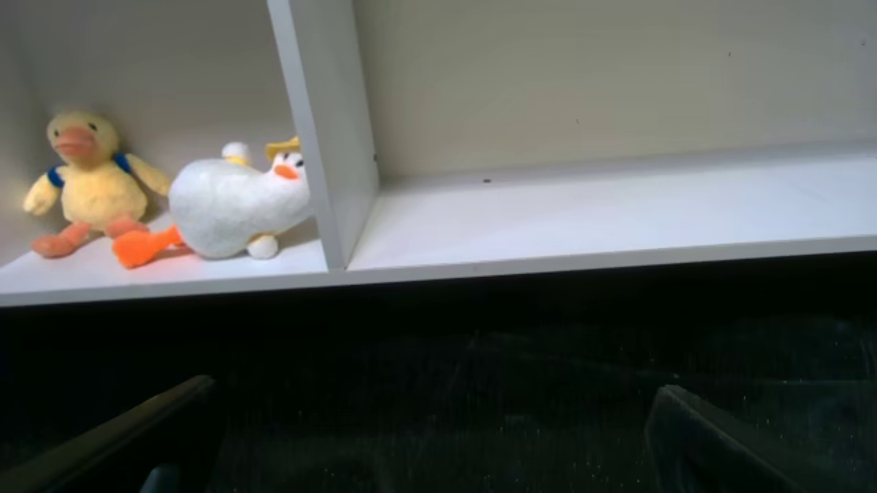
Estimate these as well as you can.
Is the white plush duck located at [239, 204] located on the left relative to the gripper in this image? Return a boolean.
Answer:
true
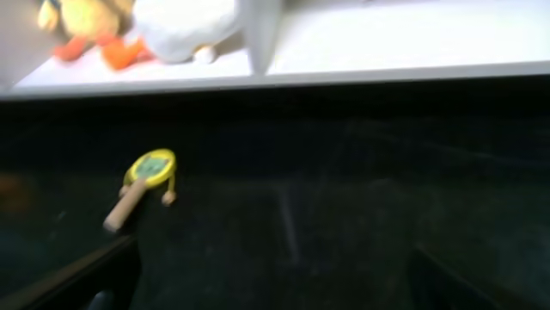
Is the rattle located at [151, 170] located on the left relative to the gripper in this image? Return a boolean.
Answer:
true
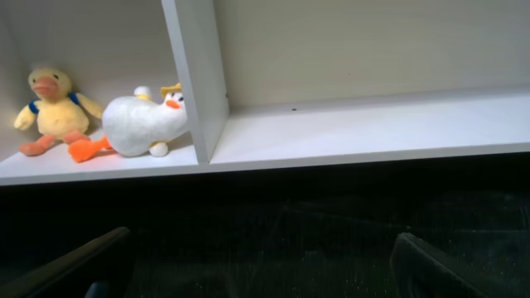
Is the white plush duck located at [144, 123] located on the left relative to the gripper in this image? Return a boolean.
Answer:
true
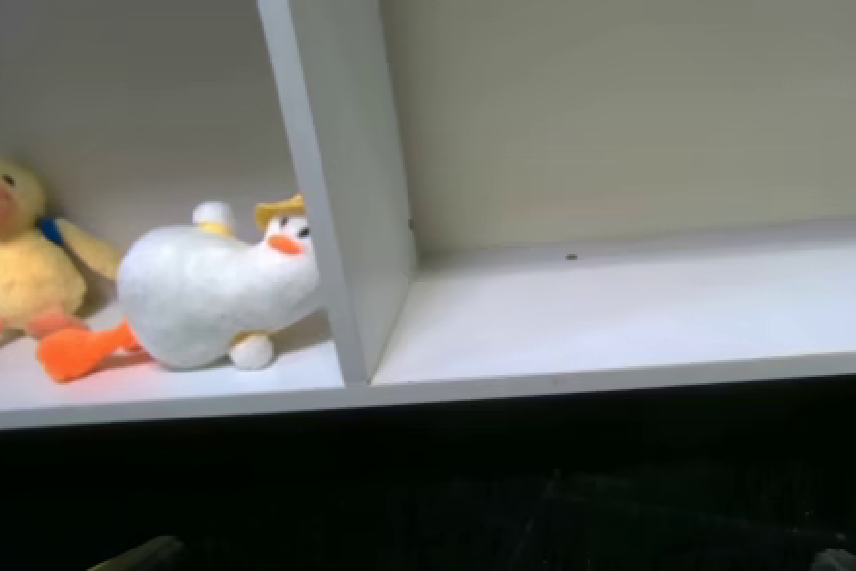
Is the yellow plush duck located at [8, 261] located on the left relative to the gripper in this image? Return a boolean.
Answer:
true
